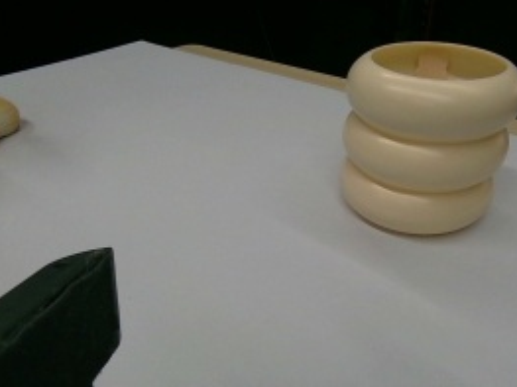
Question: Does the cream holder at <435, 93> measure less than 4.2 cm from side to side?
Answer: nope

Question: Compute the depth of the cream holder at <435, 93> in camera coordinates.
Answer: 22.3 cm

